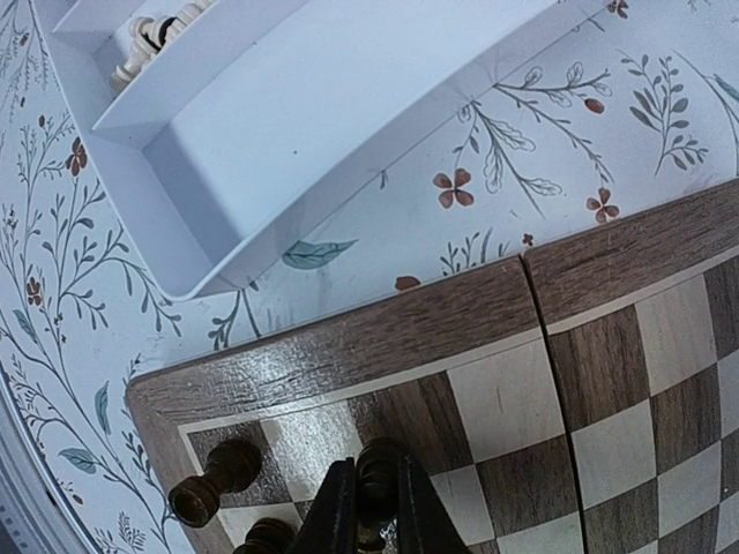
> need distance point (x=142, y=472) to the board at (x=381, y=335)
roughly 0.141 metres
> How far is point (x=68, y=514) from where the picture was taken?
roughly 0.159 metres
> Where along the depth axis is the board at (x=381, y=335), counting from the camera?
roughly 0.107 metres
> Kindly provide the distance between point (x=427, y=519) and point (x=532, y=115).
roughly 0.128 metres
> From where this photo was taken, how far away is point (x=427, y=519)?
roughly 0.064 metres
